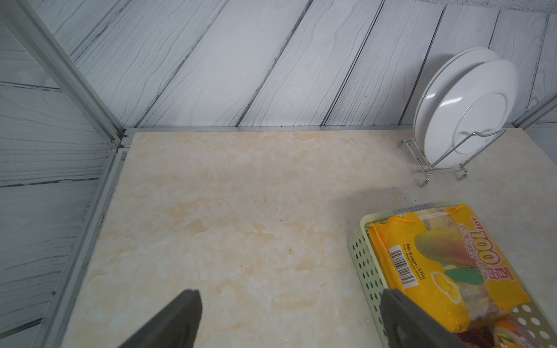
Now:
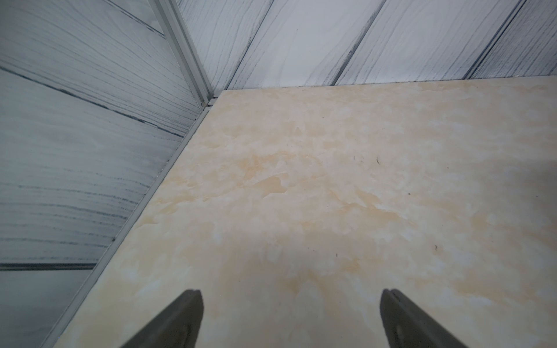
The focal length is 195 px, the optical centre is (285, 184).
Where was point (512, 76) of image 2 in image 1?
[344, 125]
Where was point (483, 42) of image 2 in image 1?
[325, 109]
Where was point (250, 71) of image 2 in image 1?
[163, 114]
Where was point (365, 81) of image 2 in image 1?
[260, 124]
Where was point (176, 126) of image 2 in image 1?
[90, 171]
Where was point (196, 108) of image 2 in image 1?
[105, 145]
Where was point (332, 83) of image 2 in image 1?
[236, 125]
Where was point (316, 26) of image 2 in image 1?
[218, 91]
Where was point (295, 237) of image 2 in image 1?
[216, 261]
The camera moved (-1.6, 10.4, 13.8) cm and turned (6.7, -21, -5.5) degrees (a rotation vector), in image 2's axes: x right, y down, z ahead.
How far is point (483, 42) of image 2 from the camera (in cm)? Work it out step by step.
In image 1: (325, 109)
Lens distortion: small, but non-square pixels can throw off triangulation
Depth ≈ 30.1 cm
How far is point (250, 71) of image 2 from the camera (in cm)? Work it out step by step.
In image 1: (163, 114)
Lens distortion: small, but non-square pixels can throw off triangulation
Depth ≈ 39.6 cm
